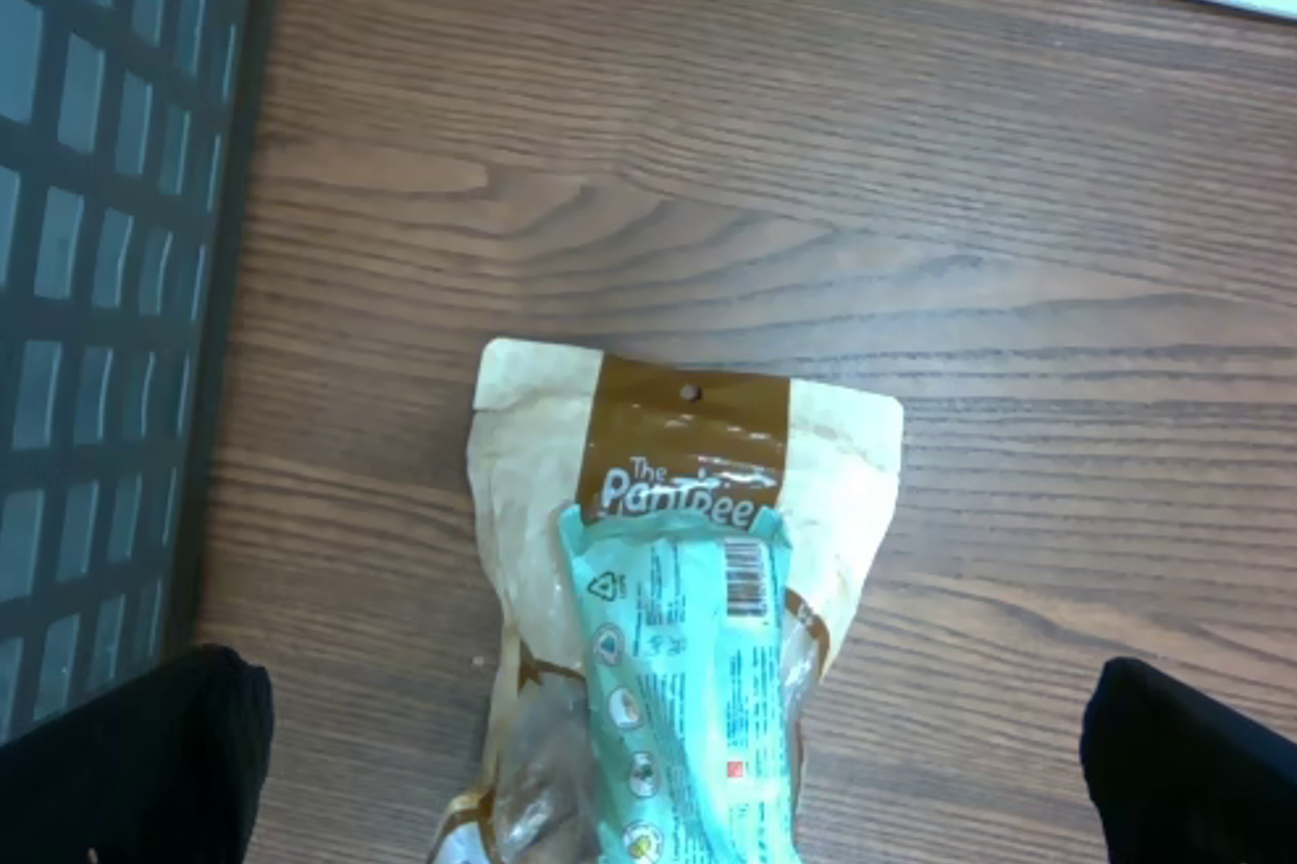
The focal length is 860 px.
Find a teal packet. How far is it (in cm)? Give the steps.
Location: (678, 579)
Endpoints: (588, 689), (782, 684)
Size in the image = sqrt((782 - 588)^2 + (689 - 684)^2) = 194 px
Physical size: about 6.1 cm
Depth = focal length * physical size / size in the image = 860 * 6.1 / 194 = 27.0 cm
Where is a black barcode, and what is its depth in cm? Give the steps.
Location: (744, 550)
Endpoints: (746, 539), (746, 615)
Size in the image = 615 - 539 = 76 px
Physical size: about 2.4 cm
Depth = focal length * physical size / size in the image = 860 * 2.4 / 76 = 27.2 cm
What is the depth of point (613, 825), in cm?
24.3
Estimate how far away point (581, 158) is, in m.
0.319
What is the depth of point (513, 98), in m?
0.320
